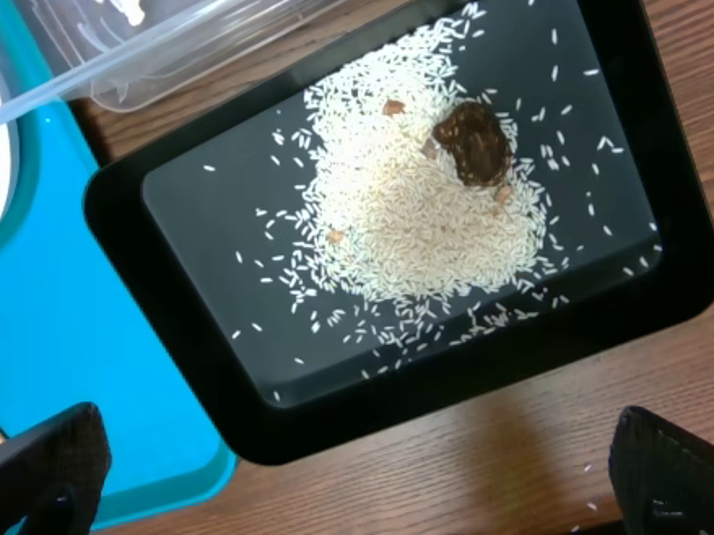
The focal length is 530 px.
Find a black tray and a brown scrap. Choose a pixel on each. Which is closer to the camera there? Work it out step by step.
Black tray: pixel (171, 218), depth ≈ 29.9 cm
Brown scrap: pixel (470, 137), depth ≈ 25.4 cm
Compare the depths: 25.4 < 29.9
Closer to the camera: brown scrap
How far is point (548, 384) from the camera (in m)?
0.310
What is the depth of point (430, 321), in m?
0.303
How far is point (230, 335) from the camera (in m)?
0.318
